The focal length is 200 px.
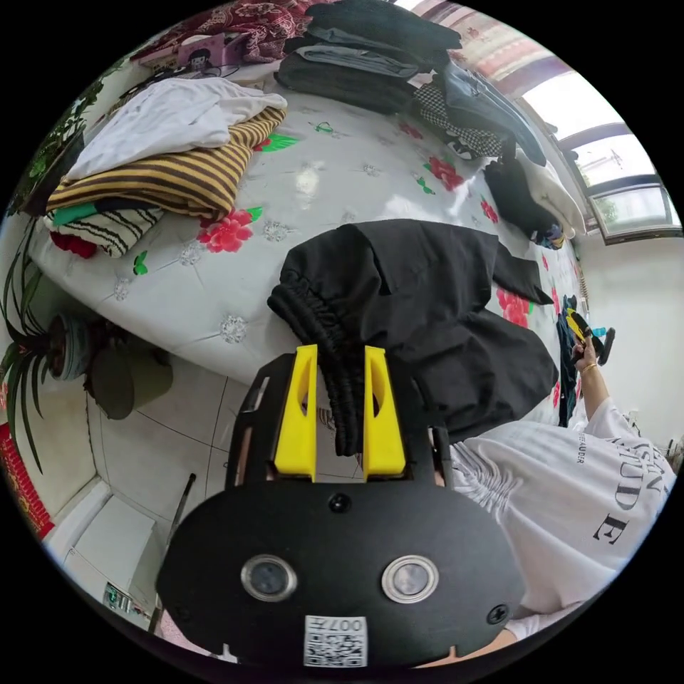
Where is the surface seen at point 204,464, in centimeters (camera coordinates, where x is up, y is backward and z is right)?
(-69.5, -88.8, -82.4)

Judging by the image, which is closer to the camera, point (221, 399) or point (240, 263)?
point (240, 263)

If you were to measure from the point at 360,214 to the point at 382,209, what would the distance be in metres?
0.050

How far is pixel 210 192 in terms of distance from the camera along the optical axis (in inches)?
6.42

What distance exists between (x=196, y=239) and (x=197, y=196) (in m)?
0.066

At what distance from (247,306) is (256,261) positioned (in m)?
0.063

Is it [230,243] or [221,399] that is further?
[221,399]

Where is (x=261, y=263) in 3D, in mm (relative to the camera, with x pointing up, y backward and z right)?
(112, -240, -110)

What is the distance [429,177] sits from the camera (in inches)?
13.75

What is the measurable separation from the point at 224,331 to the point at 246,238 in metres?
0.132

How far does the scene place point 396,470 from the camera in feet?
0.200

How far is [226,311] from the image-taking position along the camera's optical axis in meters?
0.224

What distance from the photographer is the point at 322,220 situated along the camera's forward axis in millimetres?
270

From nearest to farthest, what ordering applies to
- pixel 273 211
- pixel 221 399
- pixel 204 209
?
1. pixel 204 209
2. pixel 273 211
3. pixel 221 399

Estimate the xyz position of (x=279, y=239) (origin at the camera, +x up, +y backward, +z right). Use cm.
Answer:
(15.2, -24.9, -9.1)

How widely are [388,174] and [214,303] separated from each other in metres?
0.401

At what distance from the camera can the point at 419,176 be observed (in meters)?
0.339

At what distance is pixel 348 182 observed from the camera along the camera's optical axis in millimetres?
283

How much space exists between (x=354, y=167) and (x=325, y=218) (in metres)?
0.149

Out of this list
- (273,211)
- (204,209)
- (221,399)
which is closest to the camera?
(204,209)

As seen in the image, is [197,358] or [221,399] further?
[221,399]

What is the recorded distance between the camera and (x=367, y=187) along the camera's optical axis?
0.295 meters

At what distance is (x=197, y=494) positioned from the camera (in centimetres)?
84.4
